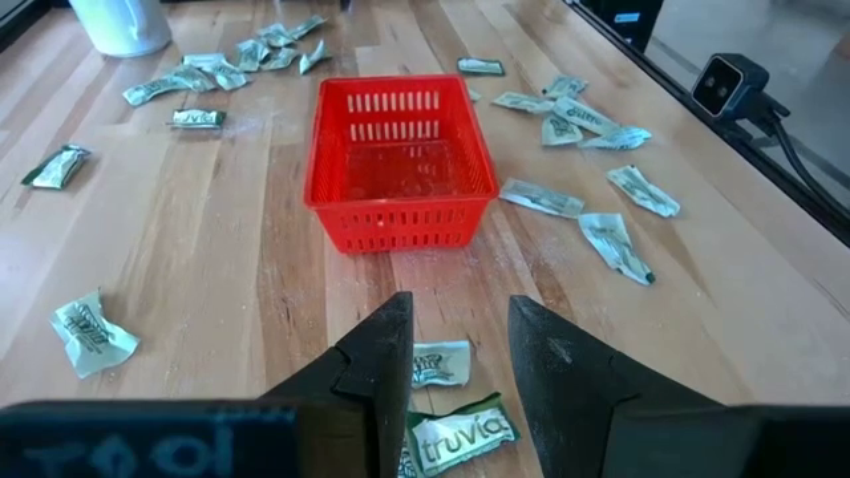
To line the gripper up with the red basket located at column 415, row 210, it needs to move 1.9 centimetres to the left.
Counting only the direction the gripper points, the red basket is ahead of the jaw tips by 14.9 centimetres.
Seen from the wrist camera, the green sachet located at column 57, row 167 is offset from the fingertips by 31.3 centimetres to the left.
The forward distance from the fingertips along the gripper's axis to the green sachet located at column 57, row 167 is 24.8 centimetres.
